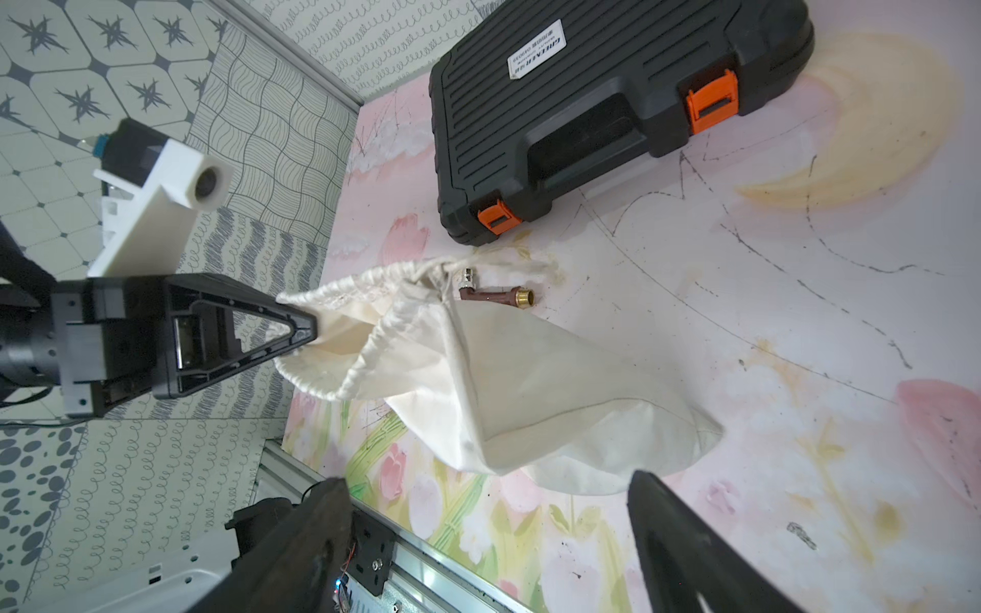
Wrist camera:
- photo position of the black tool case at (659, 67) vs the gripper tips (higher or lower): higher
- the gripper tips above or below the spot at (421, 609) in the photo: above
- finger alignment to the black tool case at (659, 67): right 150 mm, then up 124 mm
